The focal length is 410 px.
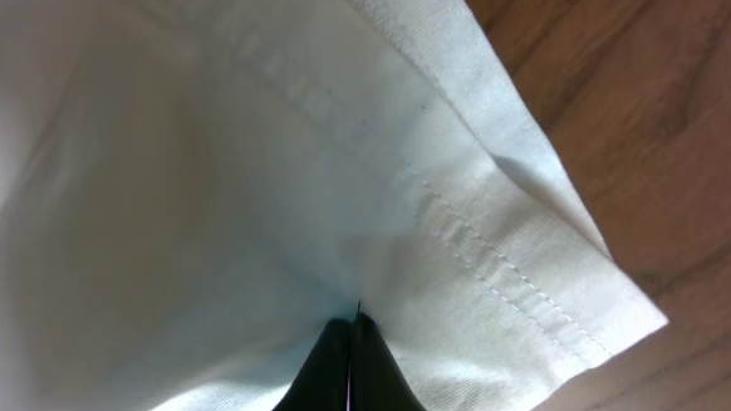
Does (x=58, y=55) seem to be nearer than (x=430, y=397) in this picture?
Yes

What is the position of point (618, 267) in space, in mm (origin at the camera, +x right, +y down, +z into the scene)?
(61, 15, 101)

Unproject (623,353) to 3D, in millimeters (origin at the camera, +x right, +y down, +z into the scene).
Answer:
(67, 38, 108)

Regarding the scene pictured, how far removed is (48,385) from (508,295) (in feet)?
0.379

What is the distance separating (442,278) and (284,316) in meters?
0.038

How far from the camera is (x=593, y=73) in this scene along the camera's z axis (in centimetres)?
8.8

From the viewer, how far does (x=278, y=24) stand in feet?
0.262

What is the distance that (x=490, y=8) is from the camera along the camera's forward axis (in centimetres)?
8.2

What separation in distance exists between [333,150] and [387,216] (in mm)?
19

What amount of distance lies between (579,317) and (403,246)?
1.89 inches

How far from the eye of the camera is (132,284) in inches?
3.67

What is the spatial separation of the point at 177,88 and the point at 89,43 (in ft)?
0.061

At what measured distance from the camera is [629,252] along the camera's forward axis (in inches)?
3.96

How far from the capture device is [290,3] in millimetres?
79

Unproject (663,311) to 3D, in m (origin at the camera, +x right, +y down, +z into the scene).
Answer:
(0.076, 0.027, 0.106)

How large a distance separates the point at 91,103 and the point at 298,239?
0.052 meters

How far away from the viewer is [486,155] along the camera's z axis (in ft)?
0.297

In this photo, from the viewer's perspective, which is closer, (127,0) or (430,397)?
(127,0)

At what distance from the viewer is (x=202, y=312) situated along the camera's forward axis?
9.6cm

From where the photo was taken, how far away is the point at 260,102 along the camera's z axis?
0.274ft
